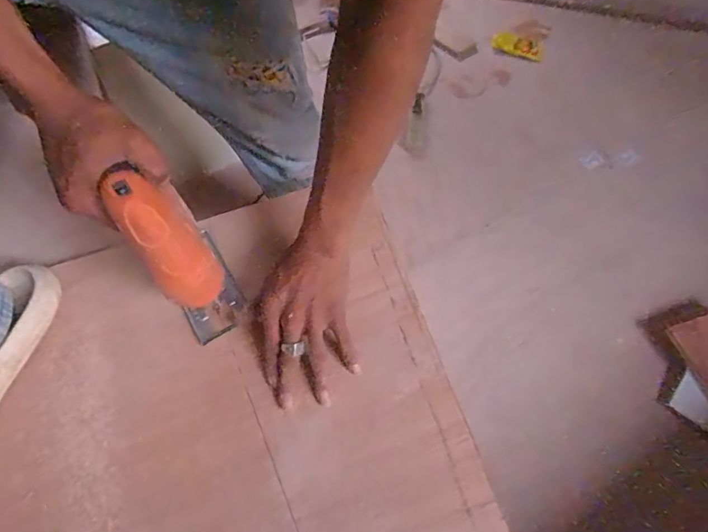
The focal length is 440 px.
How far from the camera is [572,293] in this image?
104.0 centimetres

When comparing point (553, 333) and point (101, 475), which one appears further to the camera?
point (553, 333)

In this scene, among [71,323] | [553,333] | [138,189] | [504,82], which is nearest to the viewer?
[138,189]

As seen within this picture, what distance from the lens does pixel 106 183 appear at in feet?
1.105

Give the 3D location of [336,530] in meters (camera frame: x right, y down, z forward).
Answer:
(-0.015, 0.229, 0.388)

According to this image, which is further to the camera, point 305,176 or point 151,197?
point 305,176

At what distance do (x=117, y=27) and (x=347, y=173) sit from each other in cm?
26.0

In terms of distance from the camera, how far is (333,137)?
359mm

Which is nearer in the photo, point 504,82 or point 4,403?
point 4,403

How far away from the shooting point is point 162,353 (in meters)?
0.477

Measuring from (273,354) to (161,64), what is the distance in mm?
319

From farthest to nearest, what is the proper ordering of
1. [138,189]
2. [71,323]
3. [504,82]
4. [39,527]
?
[504,82], [71,323], [39,527], [138,189]

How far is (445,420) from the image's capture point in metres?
0.422

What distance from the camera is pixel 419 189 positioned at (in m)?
1.211

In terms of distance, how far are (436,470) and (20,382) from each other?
1.419ft

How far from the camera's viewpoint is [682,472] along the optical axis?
803mm

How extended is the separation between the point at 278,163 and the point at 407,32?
0.412m

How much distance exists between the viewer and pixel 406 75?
0.981ft

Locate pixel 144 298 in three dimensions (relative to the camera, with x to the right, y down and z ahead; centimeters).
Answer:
(-23.9, 3.7, 50.7)

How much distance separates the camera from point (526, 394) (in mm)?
1032

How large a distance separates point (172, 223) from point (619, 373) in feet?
3.054

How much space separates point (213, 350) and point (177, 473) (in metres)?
0.119

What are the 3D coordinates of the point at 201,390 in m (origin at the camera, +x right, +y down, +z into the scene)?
(-0.156, 0.127, 0.456)
